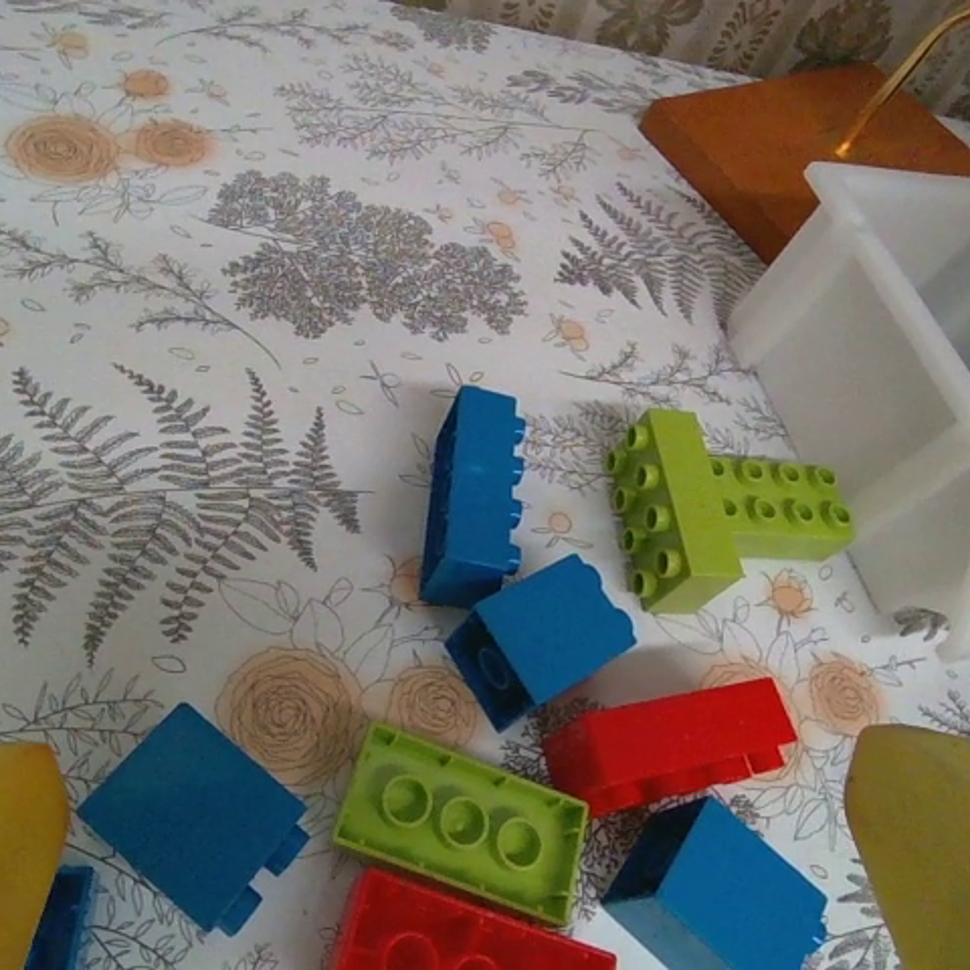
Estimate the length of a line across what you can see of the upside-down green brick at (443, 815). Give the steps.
Physical span ≈ 6.4 cm
Edge pixels: (350, 780), (578, 867)
Span in pixels = √((578 − 350)² + (867 − 780)²) = 244 px
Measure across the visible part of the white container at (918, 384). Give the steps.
Physical span ≈ 16.9 cm
Edge pixels: (904, 174), (904, 609)
Span in pixels = 609 − 174 = 435 px
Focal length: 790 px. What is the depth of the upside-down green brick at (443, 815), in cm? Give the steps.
Distance = focal length × physical span ÷ span in pixels = 790 × 6.4 ÷ 244 = 20.7 cm
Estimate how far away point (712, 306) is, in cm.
36.3
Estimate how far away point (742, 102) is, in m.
0.434
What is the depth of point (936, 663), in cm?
28.9
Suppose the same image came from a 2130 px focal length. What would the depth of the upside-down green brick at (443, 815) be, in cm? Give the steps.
Distance = focal length × physical span ÷ span in pixels = 2130 × 6.4 ÷ 244 = 55.9 cm
